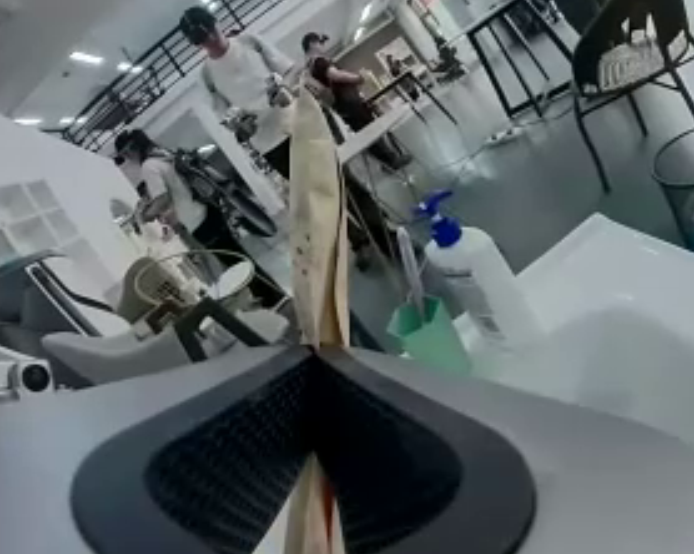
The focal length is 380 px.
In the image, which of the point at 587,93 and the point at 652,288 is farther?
the point at 587,93

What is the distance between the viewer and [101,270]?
2976 millimetres

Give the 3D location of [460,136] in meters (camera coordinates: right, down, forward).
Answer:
(0.937, -1.098, 2.850)

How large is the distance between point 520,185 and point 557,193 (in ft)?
0.87

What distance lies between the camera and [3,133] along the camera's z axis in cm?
252.2

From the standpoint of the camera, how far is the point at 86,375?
82.7 centimetres

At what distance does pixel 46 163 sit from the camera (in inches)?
115.64

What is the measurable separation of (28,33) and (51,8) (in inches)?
20.41

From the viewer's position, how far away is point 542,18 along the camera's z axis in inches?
73.72

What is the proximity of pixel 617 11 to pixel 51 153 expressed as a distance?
4.47 m

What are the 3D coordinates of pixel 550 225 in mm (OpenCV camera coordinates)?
(771, -162, 1355)

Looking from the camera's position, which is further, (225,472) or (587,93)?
(587,93)

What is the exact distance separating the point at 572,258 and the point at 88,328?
1466 mm

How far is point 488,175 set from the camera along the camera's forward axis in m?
2.02

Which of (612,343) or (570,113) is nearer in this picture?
(612,343)

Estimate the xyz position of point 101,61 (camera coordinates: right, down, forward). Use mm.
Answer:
(-3834, -3127, 4470)

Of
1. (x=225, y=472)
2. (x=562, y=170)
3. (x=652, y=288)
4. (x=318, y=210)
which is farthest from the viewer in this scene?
(x=562, y=170)

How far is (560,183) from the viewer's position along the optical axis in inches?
58.95

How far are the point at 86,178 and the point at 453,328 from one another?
431.0 centimetres

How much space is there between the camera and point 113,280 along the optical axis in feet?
10.09

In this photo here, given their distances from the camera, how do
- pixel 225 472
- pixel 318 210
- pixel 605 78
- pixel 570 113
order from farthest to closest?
pixel 570 113
pixel 605 78
pixel 318 210
pixel 225 472

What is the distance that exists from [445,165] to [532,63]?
1031 millimetres

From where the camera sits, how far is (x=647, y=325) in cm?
32.9
